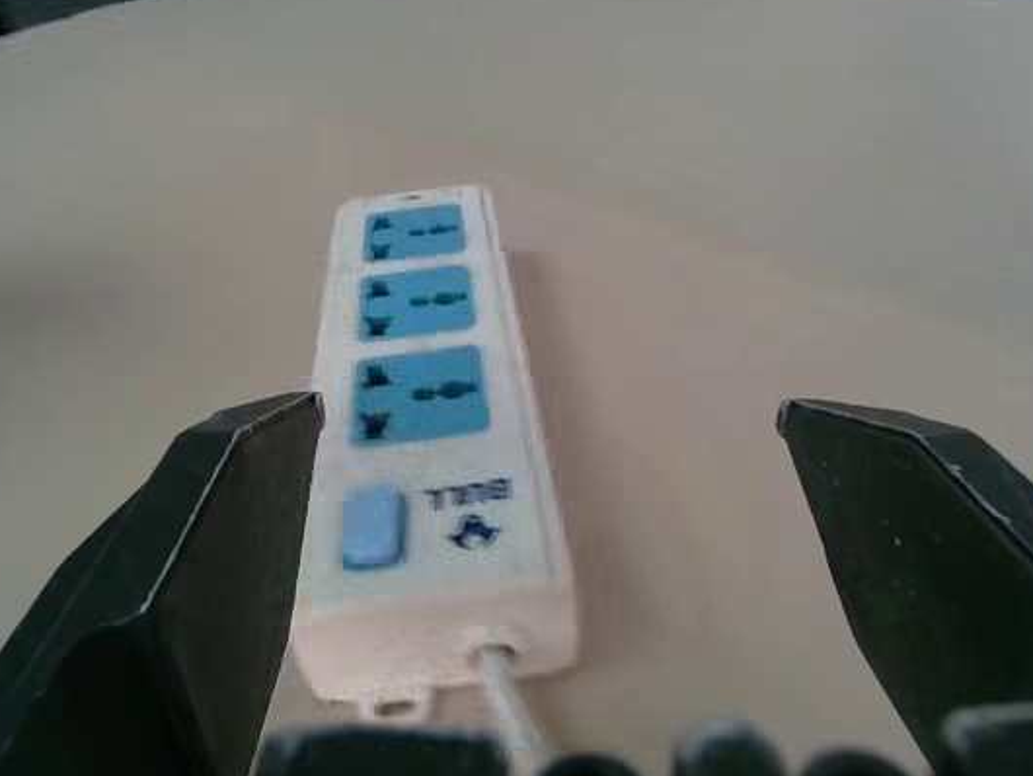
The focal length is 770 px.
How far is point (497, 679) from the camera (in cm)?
15.9
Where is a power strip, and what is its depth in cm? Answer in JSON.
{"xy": [435, 564], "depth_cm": 15.1}
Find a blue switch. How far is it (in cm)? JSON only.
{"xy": [375, 509], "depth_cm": 15.9}
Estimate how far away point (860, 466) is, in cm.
8.4
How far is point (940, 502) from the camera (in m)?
0.071
